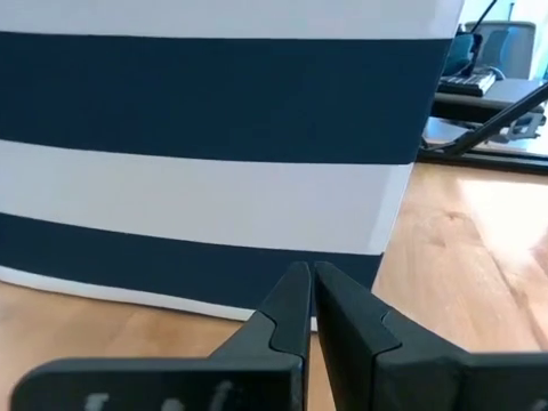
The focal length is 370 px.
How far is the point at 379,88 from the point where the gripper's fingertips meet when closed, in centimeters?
11.8

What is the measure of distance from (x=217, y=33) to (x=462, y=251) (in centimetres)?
36.9

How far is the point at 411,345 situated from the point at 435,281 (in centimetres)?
34.6

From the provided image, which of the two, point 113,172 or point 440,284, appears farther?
point 440,284

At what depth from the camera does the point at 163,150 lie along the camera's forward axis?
0.222 m

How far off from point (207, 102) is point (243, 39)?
1.52 inches

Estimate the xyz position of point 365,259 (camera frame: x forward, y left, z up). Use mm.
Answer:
(248, -62, -37)

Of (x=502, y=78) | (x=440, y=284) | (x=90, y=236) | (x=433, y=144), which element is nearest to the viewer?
(x=90, y=236)

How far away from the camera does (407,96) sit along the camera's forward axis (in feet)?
0.612

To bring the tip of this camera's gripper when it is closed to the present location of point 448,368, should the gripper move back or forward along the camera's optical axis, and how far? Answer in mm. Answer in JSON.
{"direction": "back", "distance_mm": 71}

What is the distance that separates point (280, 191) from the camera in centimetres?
22.6

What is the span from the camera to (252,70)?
7.39 inches

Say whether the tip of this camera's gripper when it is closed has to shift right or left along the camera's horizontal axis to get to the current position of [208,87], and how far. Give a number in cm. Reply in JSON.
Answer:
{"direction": "left", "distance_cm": 4.5}

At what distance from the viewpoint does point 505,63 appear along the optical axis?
2.189m

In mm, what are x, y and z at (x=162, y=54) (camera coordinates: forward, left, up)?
(189, 57, 77)

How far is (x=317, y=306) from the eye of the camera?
9.8cm

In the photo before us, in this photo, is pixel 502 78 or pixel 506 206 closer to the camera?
pixel 506 206

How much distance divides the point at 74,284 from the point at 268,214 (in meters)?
0.196

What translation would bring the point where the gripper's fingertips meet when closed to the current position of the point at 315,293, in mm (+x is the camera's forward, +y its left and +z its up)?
(-13, -1, -3)

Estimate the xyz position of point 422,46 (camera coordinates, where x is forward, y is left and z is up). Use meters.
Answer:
(0.173, -0.070, 0.075)

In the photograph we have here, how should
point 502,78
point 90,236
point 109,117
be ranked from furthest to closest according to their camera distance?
point 502,78
point 90,236
point 109,117

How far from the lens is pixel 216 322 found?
310mm

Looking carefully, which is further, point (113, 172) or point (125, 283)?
point (125, 283)

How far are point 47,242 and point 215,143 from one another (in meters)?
0.177

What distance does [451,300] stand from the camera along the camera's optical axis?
1.131 ft

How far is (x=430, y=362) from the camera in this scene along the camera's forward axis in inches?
1.67

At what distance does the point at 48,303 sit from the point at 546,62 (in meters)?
4.238
